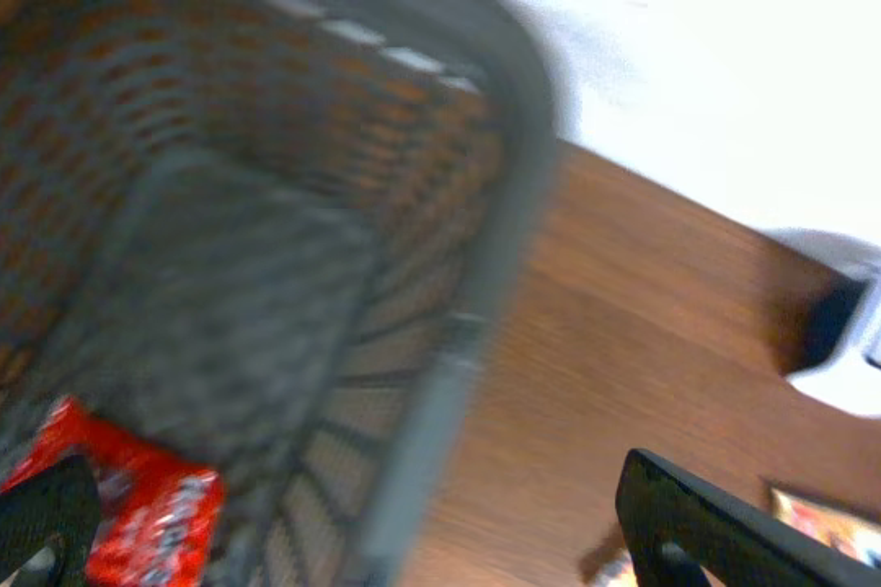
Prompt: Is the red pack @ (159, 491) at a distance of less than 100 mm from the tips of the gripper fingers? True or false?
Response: False.

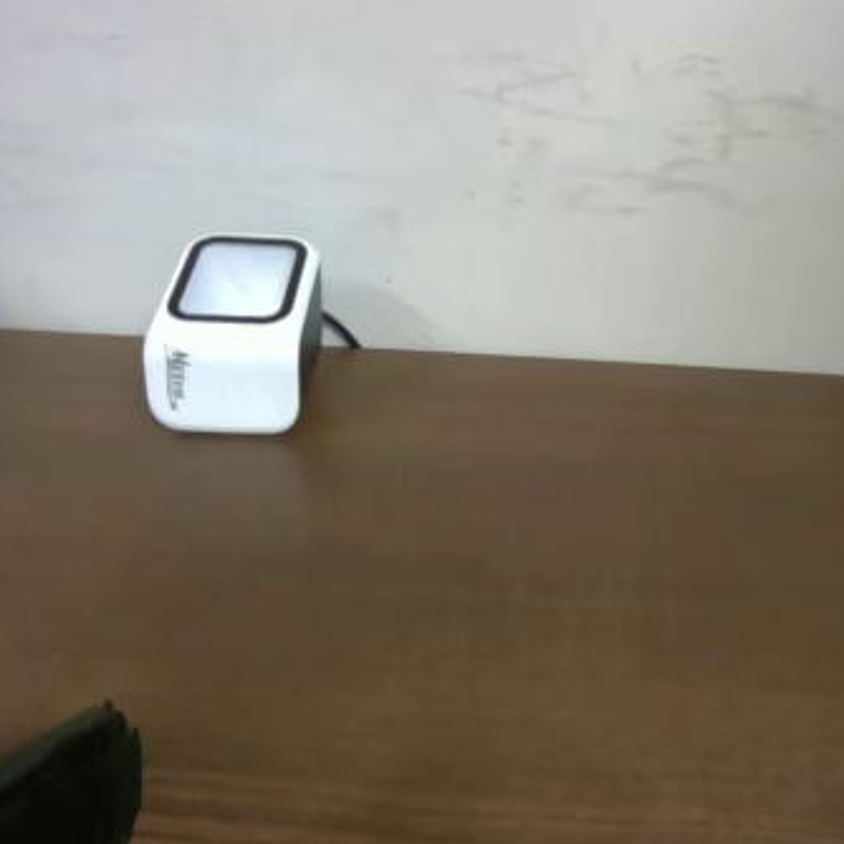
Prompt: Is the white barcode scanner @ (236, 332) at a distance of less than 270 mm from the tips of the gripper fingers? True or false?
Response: False.

